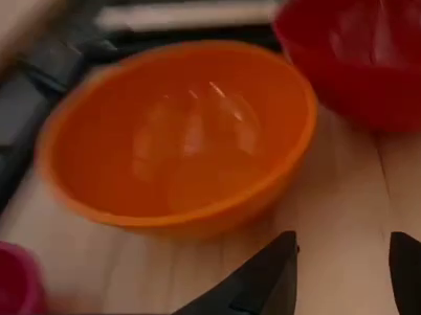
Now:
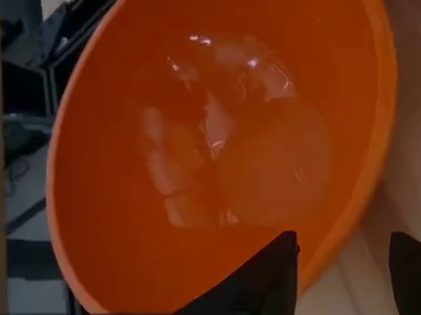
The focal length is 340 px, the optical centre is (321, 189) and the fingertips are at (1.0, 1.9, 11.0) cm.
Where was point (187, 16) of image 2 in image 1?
[218, 74]
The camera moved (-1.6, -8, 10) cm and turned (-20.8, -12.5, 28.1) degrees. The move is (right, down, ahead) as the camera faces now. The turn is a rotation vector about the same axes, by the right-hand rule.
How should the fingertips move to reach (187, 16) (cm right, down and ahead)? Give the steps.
In image 1: (218, 74)
Lens distortion: small
Without the rotation = (218, 74) rotated by (20.8, 12.5, -28.1) degrees = (204, -14)
Shift in y = -14 - 16 = -30 px
Pixels from centre = -14 - 189 = -203 px
Depth = (focal length * move down - pixels from centre * move ahead) / shift = (340 * (-8) - (-203) * 10) / (-30) = (-2720 - (-2030)) / (-30) = -690 / (-30) = 23.0 cm
Right of the camera: about -9.1 cm
Down from the camera: about -11.9 cm
From the fingertips = (right, down, depth) - fingertips = (-9.1, -11.9, 23.0) - (1.0, 1.9, 11.0) = (-10.1, -13.8, 12.0) cm
If I closed now, would that point be between the fingertips? no
